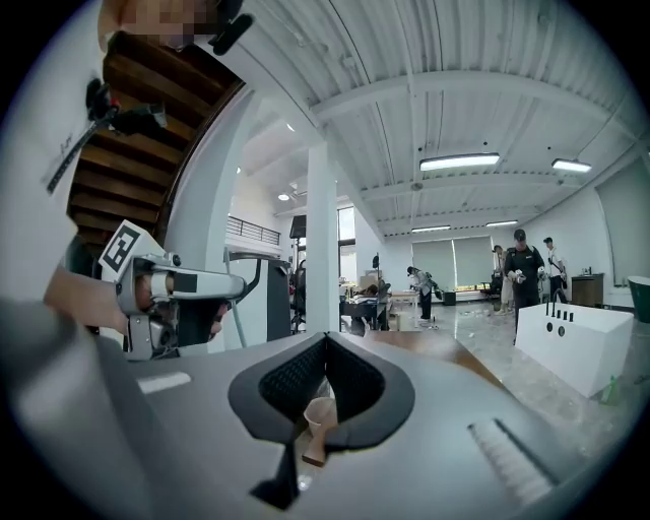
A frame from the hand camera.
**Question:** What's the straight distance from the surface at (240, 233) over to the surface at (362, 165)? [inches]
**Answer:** They're about 235.4 in apart.

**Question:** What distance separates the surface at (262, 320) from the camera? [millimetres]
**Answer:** The surface at (262, 320) sits about 1144 mm away.

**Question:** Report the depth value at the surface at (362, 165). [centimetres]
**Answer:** It's roughly 224.1 cm from the lens.

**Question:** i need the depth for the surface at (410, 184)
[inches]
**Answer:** I'd say 98.2 in.

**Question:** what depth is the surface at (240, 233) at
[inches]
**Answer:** Roughly 244.6 in from the viewpoint.

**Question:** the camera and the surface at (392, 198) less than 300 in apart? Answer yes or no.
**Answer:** Yes

